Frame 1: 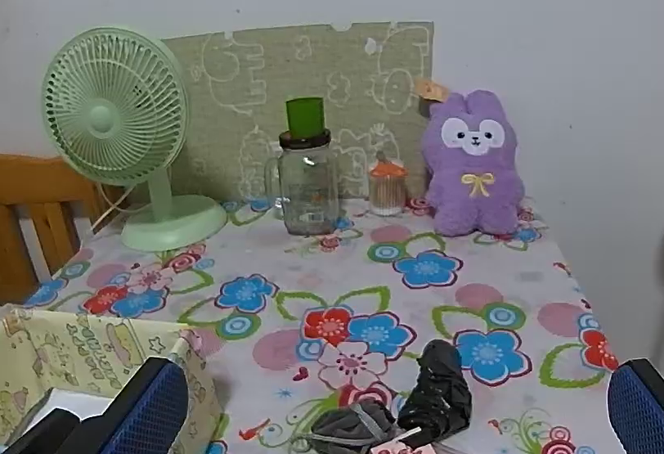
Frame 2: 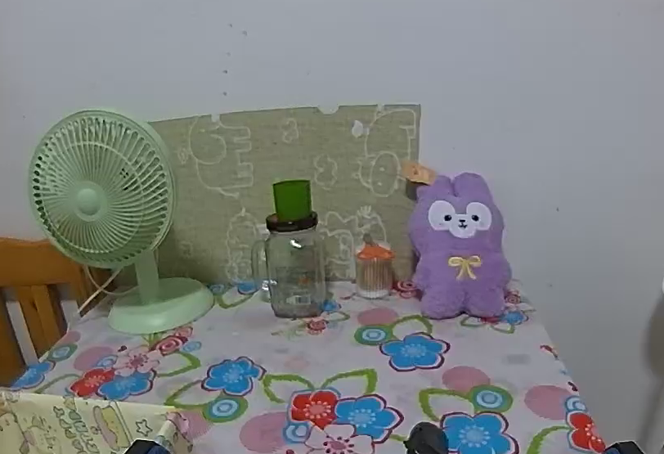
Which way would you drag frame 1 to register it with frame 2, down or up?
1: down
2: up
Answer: 1
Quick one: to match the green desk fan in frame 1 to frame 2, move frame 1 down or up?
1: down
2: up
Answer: 1
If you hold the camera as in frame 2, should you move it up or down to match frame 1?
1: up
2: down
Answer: 2
